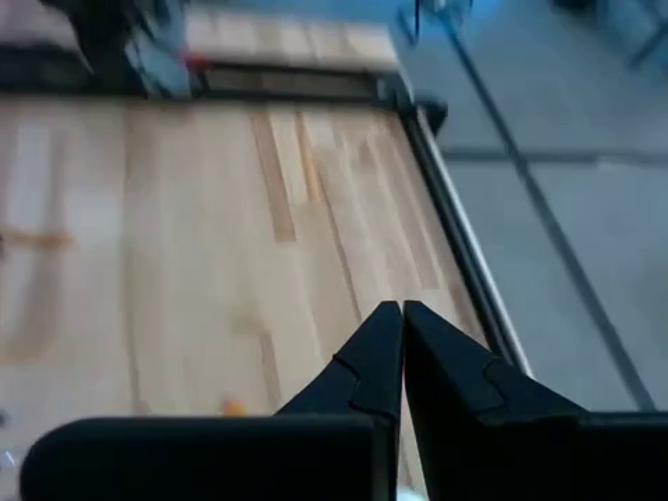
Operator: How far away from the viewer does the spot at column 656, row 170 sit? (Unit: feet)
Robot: 7.3
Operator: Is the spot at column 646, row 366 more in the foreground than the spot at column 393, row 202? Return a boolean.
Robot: False
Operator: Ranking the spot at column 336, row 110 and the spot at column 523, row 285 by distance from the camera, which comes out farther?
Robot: spot at column 523, row 285
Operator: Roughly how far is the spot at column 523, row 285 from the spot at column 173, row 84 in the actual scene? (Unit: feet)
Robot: 4.8
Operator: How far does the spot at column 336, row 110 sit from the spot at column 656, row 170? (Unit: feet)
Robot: 7.8
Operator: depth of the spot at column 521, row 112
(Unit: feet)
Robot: 7.3
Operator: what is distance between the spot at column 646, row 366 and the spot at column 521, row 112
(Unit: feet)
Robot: 4.4
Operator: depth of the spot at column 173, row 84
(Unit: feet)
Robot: 1.8
